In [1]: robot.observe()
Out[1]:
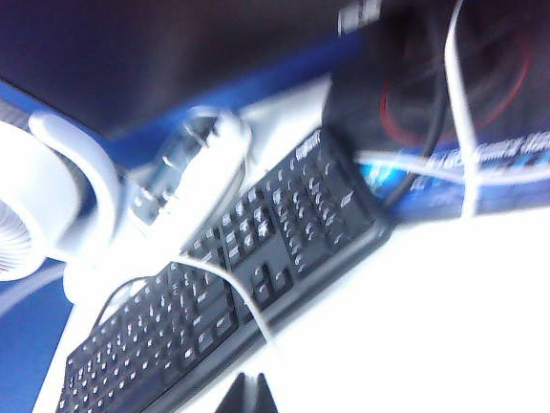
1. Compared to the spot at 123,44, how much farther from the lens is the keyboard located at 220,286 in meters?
0.090
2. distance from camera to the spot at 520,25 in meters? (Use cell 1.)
0.334
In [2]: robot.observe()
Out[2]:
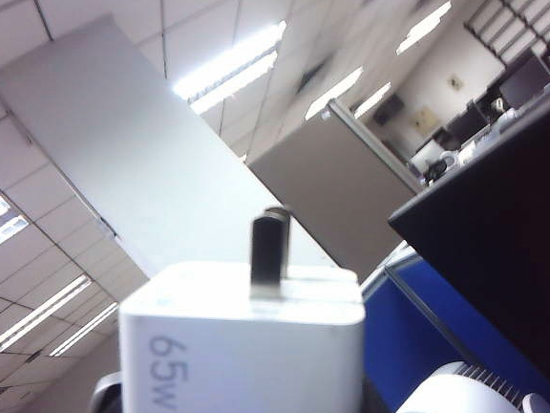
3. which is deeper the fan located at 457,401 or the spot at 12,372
spot at 12,372
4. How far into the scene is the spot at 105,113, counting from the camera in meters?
2.022
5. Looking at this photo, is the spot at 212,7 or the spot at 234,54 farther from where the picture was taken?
spot at 234,54
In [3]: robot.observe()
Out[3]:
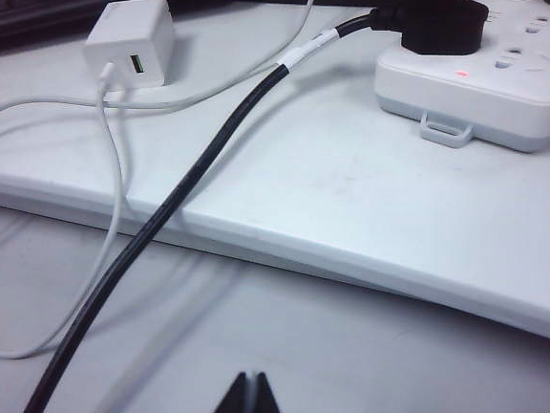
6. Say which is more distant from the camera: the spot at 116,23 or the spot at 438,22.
spot at 116,23
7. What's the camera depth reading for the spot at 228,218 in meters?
0.193
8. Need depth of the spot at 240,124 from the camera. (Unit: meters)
0.242
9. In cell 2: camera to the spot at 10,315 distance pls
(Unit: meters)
3.724
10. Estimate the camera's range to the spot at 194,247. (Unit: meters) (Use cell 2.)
1.878
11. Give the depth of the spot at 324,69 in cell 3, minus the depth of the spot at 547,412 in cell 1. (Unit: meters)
0.051
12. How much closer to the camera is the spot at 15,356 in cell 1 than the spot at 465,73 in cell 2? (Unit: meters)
4.888
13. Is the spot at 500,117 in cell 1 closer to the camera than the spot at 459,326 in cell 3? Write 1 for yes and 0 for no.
0
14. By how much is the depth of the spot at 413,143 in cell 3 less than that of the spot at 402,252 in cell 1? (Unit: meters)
0.117
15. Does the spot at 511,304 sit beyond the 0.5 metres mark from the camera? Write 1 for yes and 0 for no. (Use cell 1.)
0
